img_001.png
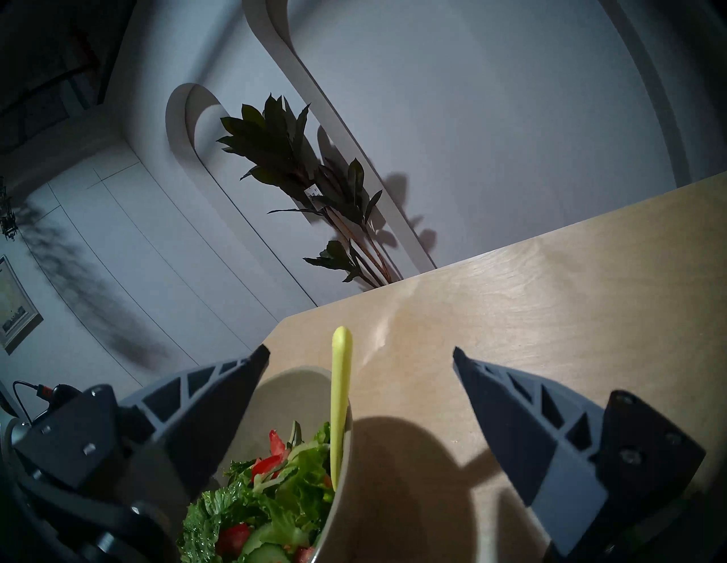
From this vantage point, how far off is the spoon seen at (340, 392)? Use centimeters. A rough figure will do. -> 13 centimeters
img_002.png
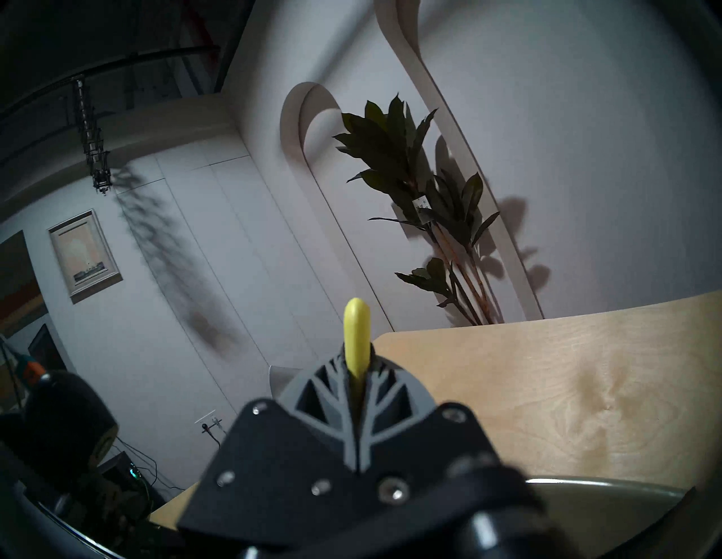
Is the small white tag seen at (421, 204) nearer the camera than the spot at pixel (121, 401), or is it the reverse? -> The small white tag seen at (421, 204)
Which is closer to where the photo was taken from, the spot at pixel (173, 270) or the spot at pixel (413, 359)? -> The spot at pixel (413, 359)
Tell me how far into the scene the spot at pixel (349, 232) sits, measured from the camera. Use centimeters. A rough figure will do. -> 232 centimeters
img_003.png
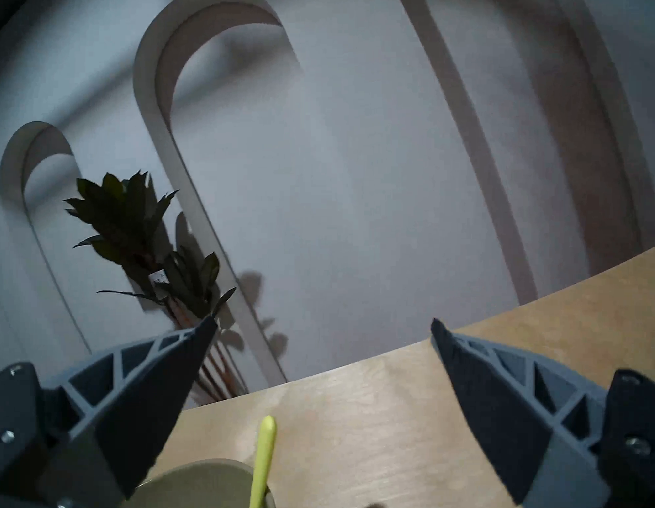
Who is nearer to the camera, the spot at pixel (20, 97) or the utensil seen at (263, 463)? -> The utensil seen at (263, 463)
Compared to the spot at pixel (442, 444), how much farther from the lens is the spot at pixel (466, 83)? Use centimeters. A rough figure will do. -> 111 centimeters
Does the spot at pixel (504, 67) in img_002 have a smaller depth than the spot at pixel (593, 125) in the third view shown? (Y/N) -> Y
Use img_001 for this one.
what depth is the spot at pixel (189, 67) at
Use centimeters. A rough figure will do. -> 143 centimeters
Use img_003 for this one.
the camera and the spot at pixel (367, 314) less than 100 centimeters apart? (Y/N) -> N
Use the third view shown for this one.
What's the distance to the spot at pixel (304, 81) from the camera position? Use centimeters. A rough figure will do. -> 150 centimeters
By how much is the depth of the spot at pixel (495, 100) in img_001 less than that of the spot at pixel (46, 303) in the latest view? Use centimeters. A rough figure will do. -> 75 centimeters
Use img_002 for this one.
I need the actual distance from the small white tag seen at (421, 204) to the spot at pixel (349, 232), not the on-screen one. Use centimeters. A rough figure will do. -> 108 centimeters
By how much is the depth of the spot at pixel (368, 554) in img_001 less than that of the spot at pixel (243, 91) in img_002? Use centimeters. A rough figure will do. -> 203 centimeters
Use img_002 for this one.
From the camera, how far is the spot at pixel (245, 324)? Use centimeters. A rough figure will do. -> 218 centimeters
